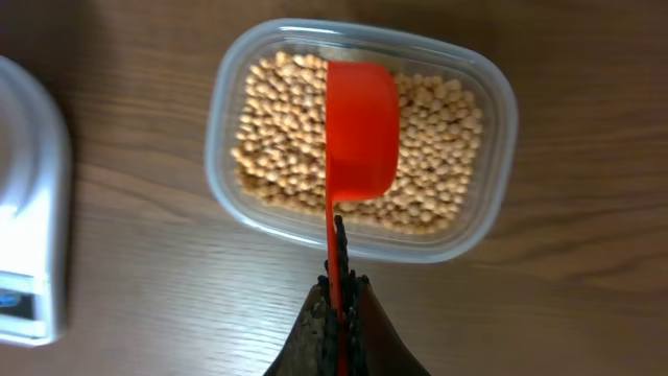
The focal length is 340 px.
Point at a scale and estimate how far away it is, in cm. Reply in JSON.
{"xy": [36, 158], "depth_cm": 23.6}
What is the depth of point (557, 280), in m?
0.251
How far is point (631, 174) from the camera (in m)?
0.241
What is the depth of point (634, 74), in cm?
23.4
